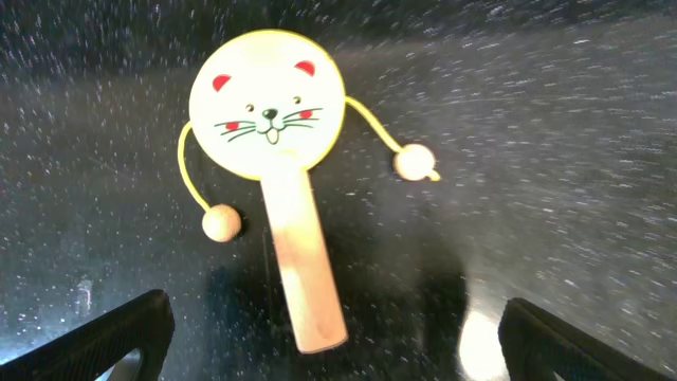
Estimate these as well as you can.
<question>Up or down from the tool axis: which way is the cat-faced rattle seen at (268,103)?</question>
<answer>up</answer>
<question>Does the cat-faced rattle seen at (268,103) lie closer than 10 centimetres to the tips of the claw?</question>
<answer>yes</answer>
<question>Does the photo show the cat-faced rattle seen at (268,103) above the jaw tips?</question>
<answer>yes</answer>
